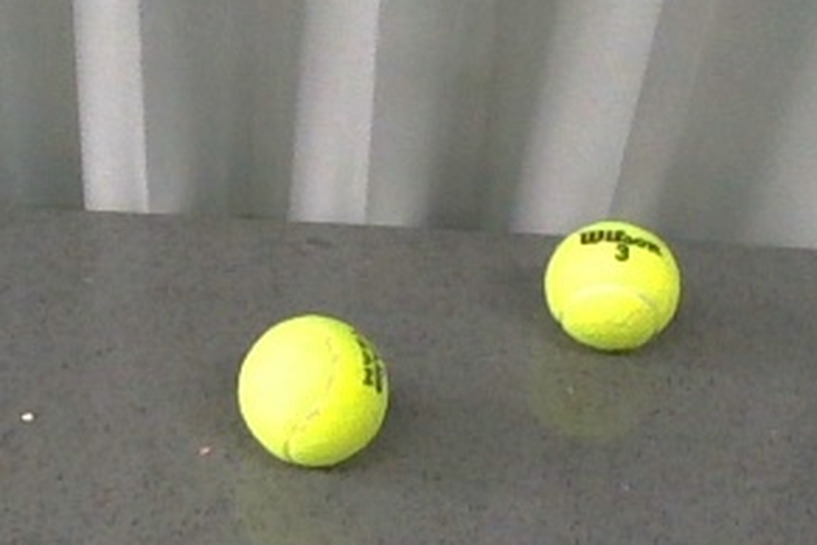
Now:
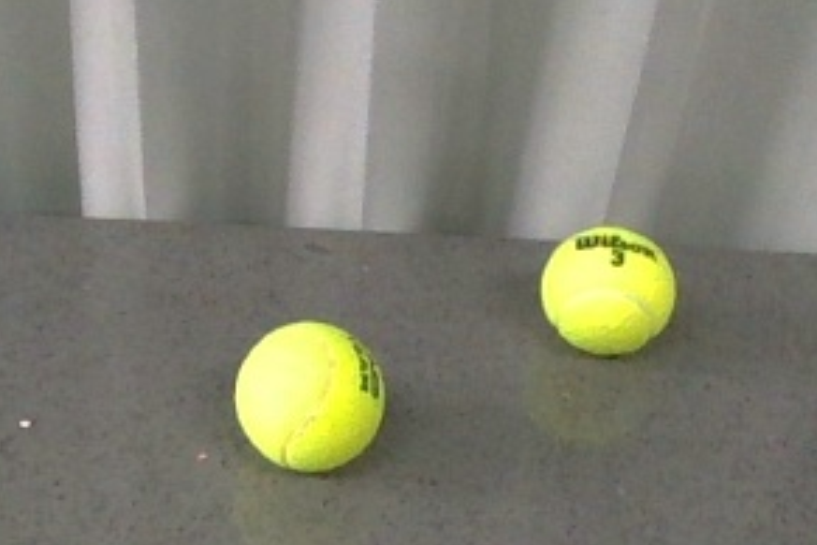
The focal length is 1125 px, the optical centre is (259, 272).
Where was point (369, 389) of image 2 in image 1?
[372, 383]
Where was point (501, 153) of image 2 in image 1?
[505, 147]
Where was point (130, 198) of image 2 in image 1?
[133, 191]
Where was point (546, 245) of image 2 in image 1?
[550, 240]
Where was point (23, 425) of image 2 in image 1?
[26, 418]
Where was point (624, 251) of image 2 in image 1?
[629, 246]
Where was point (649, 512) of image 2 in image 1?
[654, 508]
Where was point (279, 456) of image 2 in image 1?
[282, 450]
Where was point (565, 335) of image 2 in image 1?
[569, 330]
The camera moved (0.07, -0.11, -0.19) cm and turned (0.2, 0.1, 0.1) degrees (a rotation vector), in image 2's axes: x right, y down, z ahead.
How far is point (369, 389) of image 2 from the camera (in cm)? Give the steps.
In image 1: (372, 383)
Lens distortion: small
Without the rotation = (372, 383) rotated by (-0.2, -0.1, -0.1) degrees = (370, 387)
Disparity in y = 387 - 389 = -2 px, too small to triangulate
Depth ~ 49.1 cm
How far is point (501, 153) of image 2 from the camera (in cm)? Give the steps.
In image 1: (505, 147)
Lens distortion: small
Without the rotation = (505, 147) rotated by (-0.2, -0.1, -0.1) degrees = (503, 151)
Disparity in x = 503 - 501 = 2 px, too small to triangulate
Depth ~ 70.9 cm
